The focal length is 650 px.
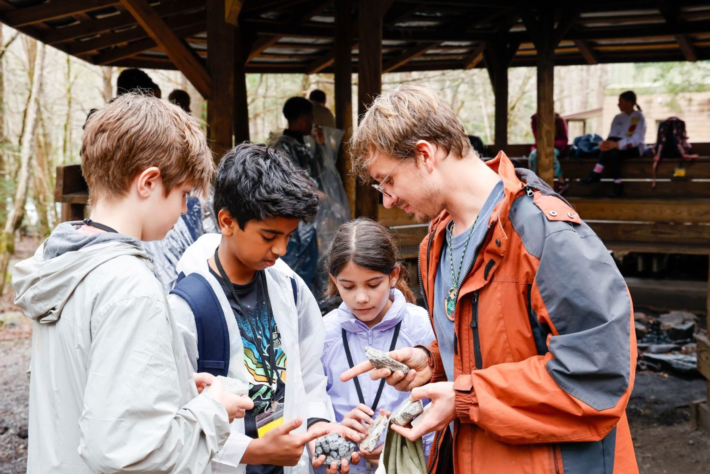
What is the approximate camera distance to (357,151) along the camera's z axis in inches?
83.4

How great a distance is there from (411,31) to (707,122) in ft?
66.0

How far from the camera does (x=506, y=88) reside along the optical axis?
1107 centimetres

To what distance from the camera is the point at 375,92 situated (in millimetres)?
5523

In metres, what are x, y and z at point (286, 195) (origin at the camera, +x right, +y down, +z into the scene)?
(-0.23, -0.14, 2.23)

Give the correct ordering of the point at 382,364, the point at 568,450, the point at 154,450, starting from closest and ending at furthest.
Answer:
the point at 154,450, the point at 568,450, the point at 382,364

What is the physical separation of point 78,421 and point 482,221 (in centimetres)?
116

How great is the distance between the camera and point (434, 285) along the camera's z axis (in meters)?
2.09

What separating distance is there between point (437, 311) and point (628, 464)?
68 centimetres

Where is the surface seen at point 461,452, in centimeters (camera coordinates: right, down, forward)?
(31, 62, 188)

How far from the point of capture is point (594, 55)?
11164 mm

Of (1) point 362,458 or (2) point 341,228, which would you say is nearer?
(1) point 362,458

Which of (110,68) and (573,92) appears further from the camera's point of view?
(573,92)

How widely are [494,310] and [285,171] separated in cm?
94

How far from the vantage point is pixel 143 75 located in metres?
5.02

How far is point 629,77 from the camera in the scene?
32344 millimetres

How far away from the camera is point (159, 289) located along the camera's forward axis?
60.6 inches

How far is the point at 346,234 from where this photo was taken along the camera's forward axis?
3.08 metres

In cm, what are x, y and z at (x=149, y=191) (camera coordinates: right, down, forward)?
(-52, -11, 164)

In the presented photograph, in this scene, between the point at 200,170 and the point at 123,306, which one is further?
the point at 200,170

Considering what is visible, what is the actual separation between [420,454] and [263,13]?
712 centimetres

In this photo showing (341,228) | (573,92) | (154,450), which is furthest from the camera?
(573,92)

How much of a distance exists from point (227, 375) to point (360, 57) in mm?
4137
